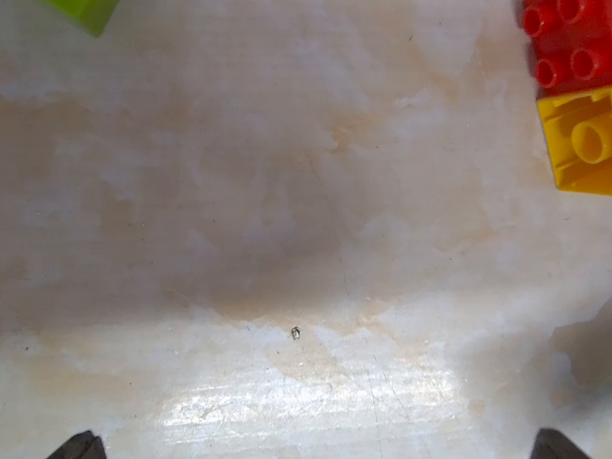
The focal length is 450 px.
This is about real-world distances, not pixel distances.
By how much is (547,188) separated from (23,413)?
184mm

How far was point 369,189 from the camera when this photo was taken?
0.478 ft

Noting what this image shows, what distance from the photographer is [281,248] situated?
0.14 meters

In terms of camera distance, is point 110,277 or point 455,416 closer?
point 110,277

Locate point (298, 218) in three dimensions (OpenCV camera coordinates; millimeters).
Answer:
(-2, -4, 143)

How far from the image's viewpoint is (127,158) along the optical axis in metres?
0.13

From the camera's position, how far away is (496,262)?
158mm

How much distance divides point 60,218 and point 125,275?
0.02 m

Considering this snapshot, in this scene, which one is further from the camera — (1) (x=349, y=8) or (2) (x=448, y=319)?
(2) (x=448, y=319)

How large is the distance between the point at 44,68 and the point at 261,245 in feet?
0.25

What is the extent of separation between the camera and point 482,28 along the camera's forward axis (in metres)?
0.14

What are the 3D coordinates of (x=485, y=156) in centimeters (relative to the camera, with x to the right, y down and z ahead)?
(6.2, -2.4, 15.2)

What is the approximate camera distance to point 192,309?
0.461ft

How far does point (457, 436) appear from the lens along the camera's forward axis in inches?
6.52

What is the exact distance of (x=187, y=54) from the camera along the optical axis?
5.09 inches

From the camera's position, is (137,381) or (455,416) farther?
(455,416)

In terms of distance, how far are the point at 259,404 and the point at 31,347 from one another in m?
0.07

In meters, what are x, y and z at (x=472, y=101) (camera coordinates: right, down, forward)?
(0.056, -0.041, 0.148)

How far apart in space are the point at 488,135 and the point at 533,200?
0.03 metres

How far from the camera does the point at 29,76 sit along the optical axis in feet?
0.40
